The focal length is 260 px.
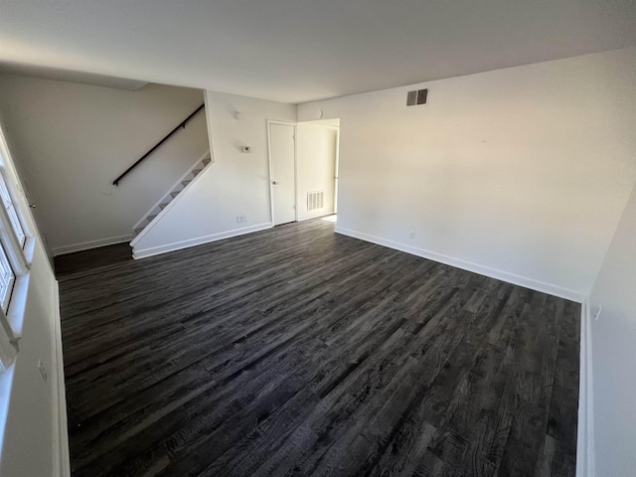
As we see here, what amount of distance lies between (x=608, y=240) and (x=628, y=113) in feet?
3.94

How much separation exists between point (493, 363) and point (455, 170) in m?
2.48

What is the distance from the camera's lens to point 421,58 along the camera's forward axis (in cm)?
262

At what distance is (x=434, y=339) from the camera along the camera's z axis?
2.32 meters

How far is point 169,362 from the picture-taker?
2061mm

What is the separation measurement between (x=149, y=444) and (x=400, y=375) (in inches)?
65.2

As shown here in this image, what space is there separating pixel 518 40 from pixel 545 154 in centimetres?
130

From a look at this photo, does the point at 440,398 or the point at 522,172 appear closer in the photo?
the point at 440,398

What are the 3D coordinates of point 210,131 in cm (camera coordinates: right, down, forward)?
(-182, -180, 439)

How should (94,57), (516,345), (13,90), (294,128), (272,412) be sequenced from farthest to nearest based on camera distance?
(294,128)
(13,90)
(94,57)
(516,345)
(272,412)

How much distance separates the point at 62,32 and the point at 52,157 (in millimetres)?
2797

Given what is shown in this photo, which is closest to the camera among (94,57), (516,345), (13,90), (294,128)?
(516,345)

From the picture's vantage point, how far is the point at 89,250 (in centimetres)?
440

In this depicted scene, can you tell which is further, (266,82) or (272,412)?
(266,82)

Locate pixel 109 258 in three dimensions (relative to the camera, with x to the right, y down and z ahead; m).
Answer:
(-3.24, 0.32, 4.05)

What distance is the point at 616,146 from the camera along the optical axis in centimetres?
247

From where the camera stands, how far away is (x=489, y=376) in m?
1.95

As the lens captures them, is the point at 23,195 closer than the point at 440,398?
No

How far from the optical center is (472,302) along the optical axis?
2.90m

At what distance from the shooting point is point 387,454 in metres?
1.44

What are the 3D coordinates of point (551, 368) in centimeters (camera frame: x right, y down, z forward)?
(182, 101, 203)

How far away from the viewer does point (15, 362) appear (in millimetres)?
1191

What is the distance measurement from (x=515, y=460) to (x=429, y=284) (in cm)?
199
